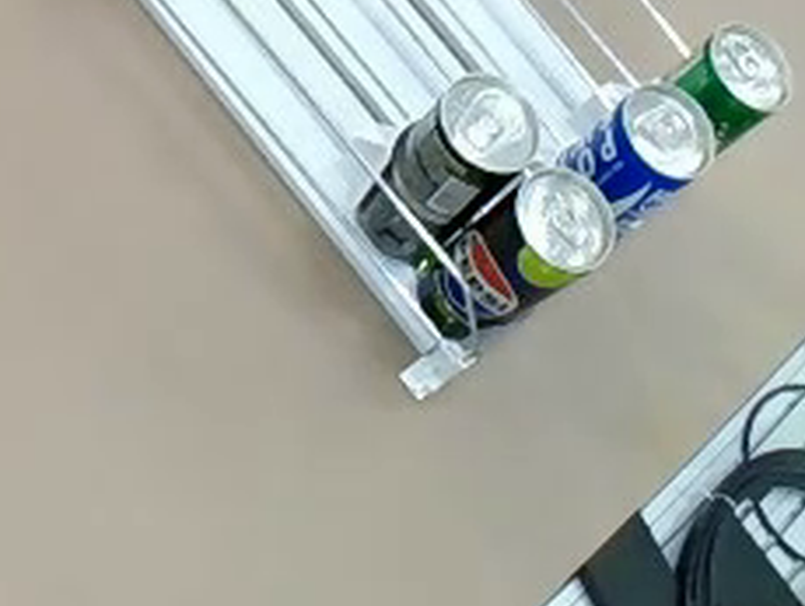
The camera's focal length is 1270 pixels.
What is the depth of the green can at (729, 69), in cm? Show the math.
True span ≈ 4.8 cm
Endpoints: (709, 40), (764, 118)
Span in the image = sqrt((764 - 709)^2 + (118 - 40)^2) = 95 px
Depth = focal length * true span / span in the image = 1270 * 4.8 / 95 = 64.2 cm
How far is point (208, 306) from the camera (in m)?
0.633
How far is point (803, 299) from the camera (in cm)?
77.3
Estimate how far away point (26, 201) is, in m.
0.617
